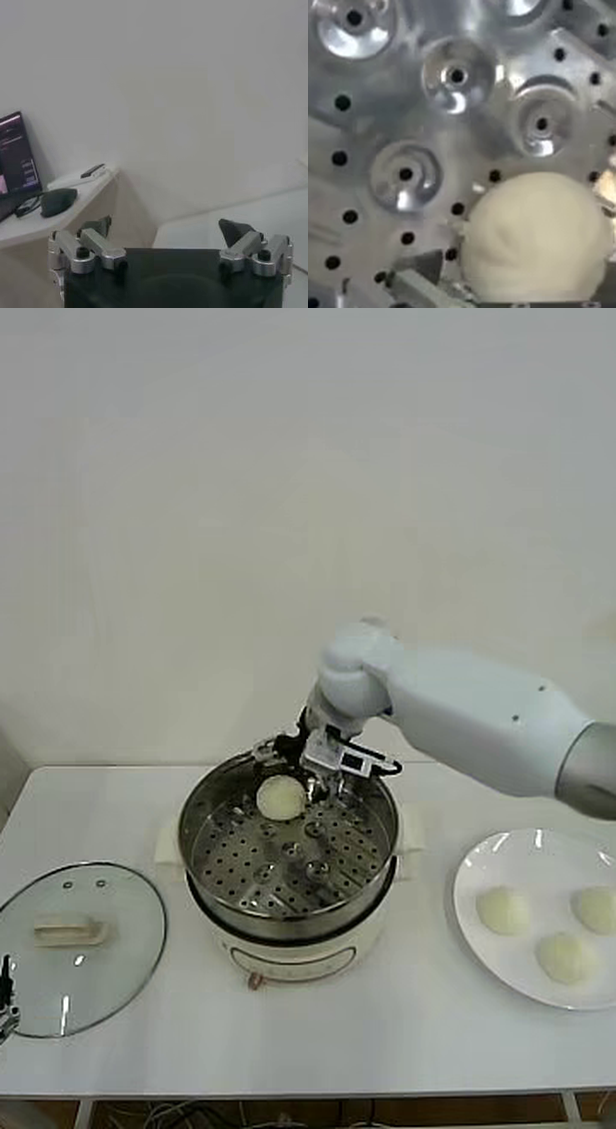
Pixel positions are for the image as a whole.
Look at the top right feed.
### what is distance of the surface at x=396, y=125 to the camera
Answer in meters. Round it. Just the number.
0.22

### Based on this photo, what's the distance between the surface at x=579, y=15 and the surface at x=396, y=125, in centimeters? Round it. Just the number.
10

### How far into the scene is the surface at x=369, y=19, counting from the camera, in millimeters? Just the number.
208

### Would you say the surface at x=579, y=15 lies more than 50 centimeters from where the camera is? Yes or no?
No.

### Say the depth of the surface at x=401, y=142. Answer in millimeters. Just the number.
225

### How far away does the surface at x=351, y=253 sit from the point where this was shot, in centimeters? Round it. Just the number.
23

